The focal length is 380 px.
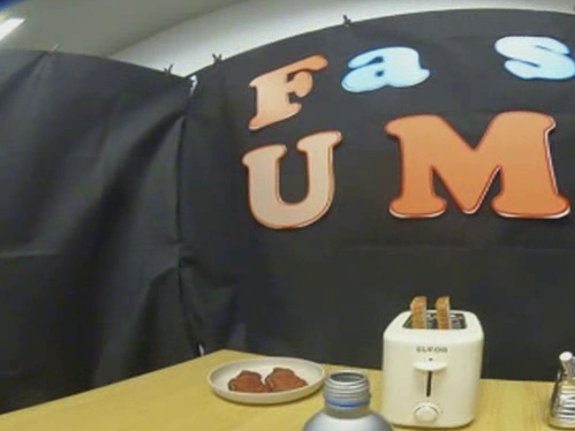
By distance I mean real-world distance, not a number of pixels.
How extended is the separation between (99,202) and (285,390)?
0.74m

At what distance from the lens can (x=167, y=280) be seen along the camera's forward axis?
40.34 inches

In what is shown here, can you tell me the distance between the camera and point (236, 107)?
43.59 inches

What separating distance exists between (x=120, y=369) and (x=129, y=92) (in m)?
0.94

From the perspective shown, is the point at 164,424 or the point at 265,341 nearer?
the point at 164,424

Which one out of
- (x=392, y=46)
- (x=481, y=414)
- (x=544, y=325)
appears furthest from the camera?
(x=392, y=46)

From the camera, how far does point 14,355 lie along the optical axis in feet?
2.15

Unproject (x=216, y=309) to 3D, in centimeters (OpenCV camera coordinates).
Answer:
(-20.5, 29.3, 101.7)

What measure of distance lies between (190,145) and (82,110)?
15.19 inches

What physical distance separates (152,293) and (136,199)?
30.7 centimetres

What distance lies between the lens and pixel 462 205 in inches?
28.04

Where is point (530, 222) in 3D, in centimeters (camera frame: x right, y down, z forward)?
(46.5, -1.1, 62.8)

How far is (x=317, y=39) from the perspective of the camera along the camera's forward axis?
0.97m

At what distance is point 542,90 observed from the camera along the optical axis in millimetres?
628

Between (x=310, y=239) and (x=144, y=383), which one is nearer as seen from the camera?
(x=144, y=383)

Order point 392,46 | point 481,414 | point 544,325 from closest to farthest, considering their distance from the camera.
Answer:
point 481,414
point 544,325
point 392,46

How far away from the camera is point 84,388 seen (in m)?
0.77

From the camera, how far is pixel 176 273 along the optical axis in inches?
41.57

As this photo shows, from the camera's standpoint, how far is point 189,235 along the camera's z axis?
1.09 meters

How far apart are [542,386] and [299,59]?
1.07 m

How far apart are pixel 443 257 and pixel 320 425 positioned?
0.61 m

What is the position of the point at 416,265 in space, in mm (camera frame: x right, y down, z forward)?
(271, 114, 756)
